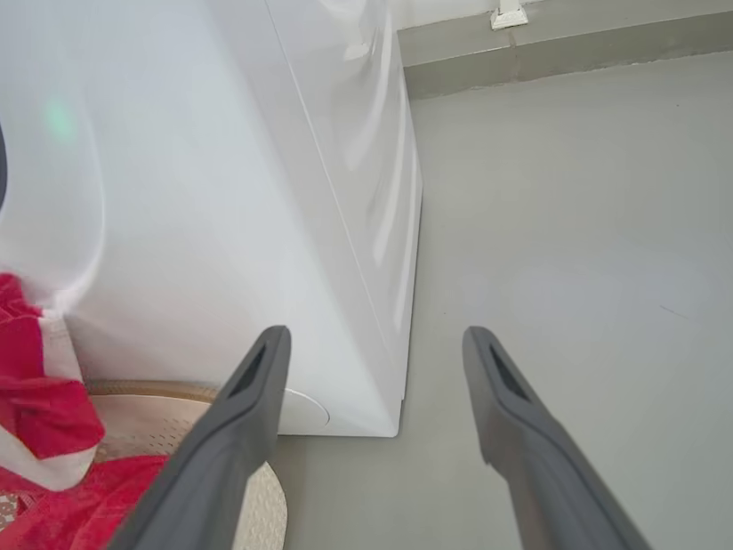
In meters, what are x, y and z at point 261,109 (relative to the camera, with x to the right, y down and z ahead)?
(-0.045, -0.071, 0.187)

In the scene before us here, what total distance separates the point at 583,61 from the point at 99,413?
0.97 meters

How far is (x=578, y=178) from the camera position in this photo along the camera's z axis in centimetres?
63.1

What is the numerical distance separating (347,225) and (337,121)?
0.224 feet

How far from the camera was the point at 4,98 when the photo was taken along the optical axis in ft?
0.68

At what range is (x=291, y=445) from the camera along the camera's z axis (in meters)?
0.45

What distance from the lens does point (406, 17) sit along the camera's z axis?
38.29 inches

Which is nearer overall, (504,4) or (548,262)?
(548,262)

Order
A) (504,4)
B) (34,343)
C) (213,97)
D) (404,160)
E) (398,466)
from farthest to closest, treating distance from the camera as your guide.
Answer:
(504,4)
(404,160)
(398,466)
(34,343)
(213,97)

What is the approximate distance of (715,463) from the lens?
1.157 ft

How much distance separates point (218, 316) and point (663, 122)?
0.73 m

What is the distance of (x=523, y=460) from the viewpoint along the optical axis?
0.236ft

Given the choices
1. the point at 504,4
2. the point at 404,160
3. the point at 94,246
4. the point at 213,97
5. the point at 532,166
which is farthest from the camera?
the point at 504,4

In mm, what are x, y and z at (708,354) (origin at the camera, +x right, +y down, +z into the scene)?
(323, 75, 414)

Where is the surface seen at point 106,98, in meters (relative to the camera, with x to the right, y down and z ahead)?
(-0.110, -0.075, 0.181)

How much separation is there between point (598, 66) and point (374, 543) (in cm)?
90.5

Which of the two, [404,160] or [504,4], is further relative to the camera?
[504,4]

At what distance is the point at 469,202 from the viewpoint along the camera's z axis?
0.65 meters

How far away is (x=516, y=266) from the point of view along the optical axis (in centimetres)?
54.8

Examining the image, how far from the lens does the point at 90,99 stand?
18.3 cm

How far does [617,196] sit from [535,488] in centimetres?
62.4

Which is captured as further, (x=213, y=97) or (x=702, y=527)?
(x=702, y=527)

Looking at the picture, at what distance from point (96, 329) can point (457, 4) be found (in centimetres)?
97.1
